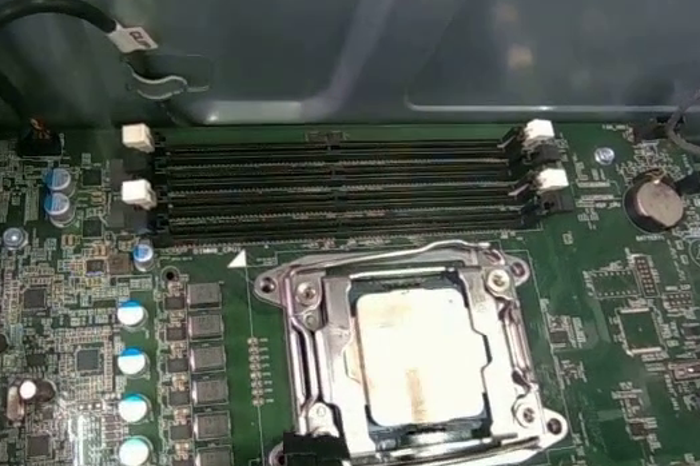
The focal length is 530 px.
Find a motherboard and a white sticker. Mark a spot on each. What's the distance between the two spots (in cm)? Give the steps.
Motherboard: pixel (139, 326), depth ≈ 16.9 cm
White sticker: pixel (130, 39), depth ≈ 15.6 cm
Difference in the image plane ≈ 8.7 cm
Depth difference = 16.9 - 15.6 = 1.3 cm
Straight-line distance = √(difference in the image plane² + depth difference²) = √(8.7² + 1.3²) = 8.8 cm
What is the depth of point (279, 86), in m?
0.189
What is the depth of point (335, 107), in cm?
20.1
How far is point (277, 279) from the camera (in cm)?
18.3
